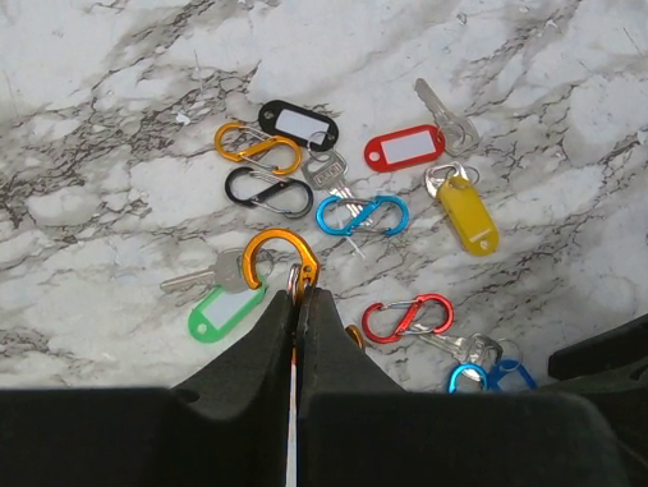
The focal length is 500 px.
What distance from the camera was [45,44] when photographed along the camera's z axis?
29.8 centimetres

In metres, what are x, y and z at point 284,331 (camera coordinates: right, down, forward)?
(-0.008, 0.019, 0.106)

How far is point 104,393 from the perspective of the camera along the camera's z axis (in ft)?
0.110

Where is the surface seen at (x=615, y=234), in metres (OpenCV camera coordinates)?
(0.172, -0.005, 0.293)

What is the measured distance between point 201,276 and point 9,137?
14.0 cm

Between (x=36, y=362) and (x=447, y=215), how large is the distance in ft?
0.790

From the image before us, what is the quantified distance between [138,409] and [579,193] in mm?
314

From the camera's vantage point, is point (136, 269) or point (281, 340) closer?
point (281, 340)

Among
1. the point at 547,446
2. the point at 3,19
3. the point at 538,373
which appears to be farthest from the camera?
the point at 3,19

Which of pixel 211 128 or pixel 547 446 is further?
pixel 211 128

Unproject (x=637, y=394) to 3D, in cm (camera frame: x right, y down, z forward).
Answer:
(12.2, 5.8, 19.3)

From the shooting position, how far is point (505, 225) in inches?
11.47

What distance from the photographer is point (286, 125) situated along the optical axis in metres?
0.293

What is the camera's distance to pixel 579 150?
0.301m

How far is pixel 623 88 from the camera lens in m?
0.310

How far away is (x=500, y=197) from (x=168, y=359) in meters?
0.210

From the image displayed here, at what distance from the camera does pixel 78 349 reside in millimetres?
269

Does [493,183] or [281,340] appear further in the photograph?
[493,183]

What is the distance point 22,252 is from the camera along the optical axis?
0.277m

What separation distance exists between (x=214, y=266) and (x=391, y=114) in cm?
13.7

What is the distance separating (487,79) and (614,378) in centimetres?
19.0

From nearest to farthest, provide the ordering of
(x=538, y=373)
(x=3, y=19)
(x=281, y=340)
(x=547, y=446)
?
(x=547, y=446) < (x=281, y=340) < (x=538, y=373) < (x=3, y=19)

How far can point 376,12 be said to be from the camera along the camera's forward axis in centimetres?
31.1
